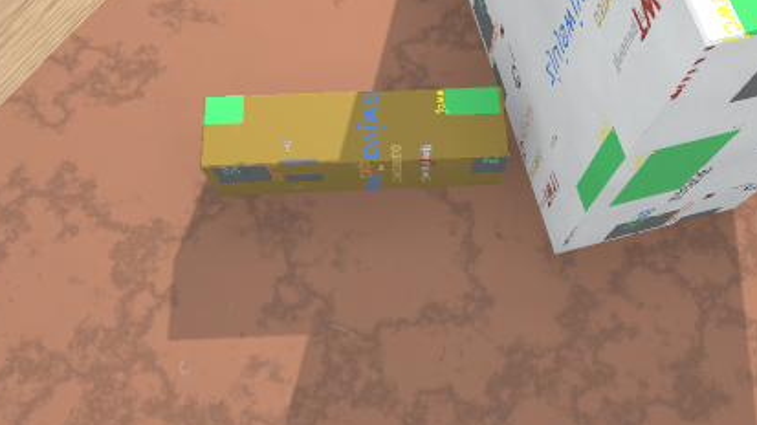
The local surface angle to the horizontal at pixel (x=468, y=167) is 90 degrees.
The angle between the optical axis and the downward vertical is 18 degrees.
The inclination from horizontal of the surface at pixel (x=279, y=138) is 0 degrees.
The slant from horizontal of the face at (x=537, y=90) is 90 degrees.
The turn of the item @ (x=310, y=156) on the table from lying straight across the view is 1 degree.
